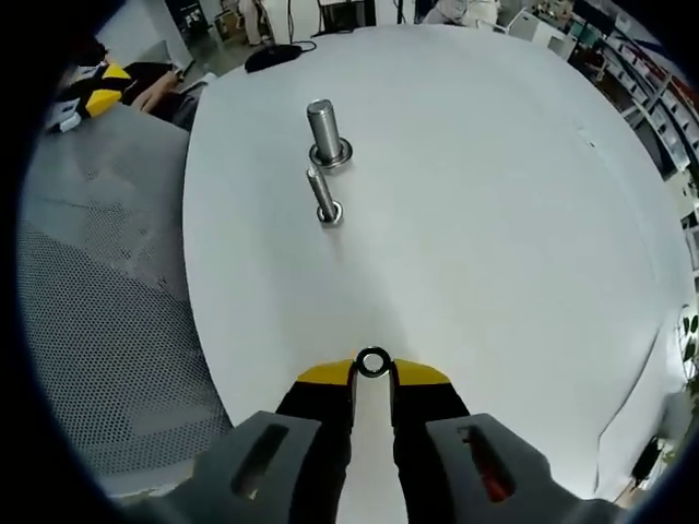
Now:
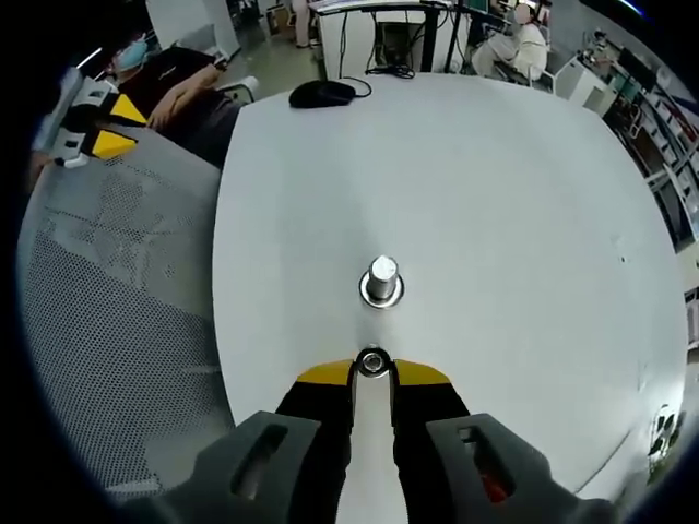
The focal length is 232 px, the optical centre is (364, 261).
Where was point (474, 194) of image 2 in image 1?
[417, 93]
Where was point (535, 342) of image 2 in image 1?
[516, 201]
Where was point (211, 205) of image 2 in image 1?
[182, 161]
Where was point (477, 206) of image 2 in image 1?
[421, 100]
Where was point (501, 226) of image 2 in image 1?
[448, 111]
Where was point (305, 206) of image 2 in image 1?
[263, 129]
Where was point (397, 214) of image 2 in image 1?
[344, 114]
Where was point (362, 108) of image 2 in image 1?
[310, 60]
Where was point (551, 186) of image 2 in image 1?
[497, 87]
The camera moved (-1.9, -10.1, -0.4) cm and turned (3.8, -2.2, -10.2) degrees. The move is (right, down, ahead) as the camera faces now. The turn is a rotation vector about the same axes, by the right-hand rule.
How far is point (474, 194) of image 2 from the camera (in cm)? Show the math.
Match in image 1: (417, 93)
Lens distortion: too large to triangulate
Depth by eye ≈ 24.1 cm
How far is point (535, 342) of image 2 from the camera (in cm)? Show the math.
Match in image 1: (516, 201)
Lens distortion: too large to triangulate
Depth by eye ≈ 17.9 cm
